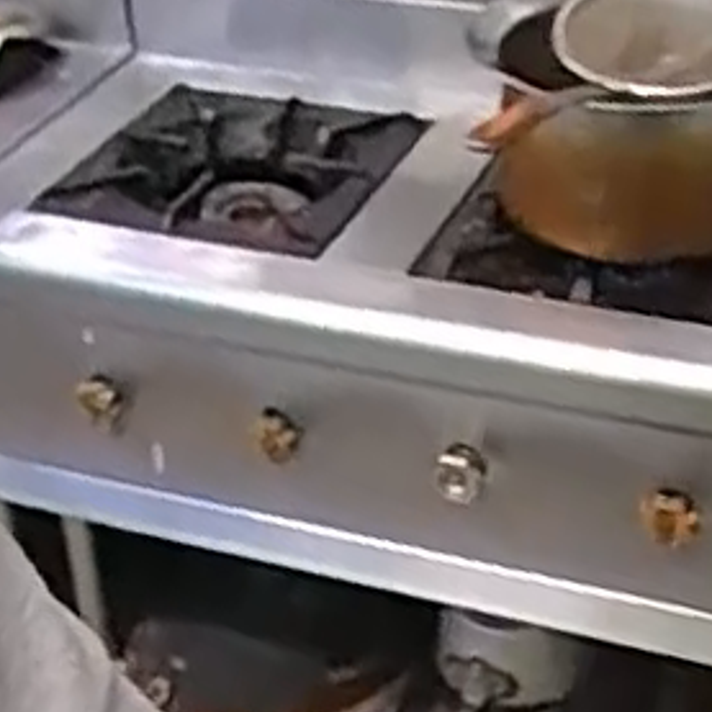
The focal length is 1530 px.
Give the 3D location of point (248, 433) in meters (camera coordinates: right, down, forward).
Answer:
(-0.098, 0.070, 1.408)

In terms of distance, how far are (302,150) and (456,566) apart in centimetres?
47.9

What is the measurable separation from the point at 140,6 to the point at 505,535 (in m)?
0.826

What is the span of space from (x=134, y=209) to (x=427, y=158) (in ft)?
1.092

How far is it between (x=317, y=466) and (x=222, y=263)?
204mm

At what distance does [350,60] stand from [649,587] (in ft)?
2.208

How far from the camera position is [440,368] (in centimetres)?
129.4

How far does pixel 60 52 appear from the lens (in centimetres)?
177.2

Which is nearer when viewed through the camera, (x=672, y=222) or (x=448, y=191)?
(x=672, y=222)

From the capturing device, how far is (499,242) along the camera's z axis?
1343 mm

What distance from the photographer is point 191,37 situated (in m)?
1.786

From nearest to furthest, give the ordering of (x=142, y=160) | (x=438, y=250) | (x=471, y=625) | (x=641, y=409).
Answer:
(x=641, y=409) → (x=438, y=250) → (x=142, y=160) → (x=471, y=625)

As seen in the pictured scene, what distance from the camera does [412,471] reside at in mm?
1352

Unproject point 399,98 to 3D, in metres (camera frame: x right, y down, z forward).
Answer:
(0.047, -0.273, 1.622)

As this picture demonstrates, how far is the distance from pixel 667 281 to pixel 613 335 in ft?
0.258

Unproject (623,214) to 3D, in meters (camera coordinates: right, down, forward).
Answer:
(0.223, -0.118, 1.258)

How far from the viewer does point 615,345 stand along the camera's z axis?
1.249 meters

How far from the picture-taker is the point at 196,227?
1434 mm

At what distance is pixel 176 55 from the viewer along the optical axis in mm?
1783

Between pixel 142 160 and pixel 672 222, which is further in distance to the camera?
pixel 142 160

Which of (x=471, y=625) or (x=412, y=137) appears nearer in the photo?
(x=412, y=137)

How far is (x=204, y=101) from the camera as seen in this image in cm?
173.8

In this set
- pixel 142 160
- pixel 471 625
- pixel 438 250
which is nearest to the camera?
pixel 438 250
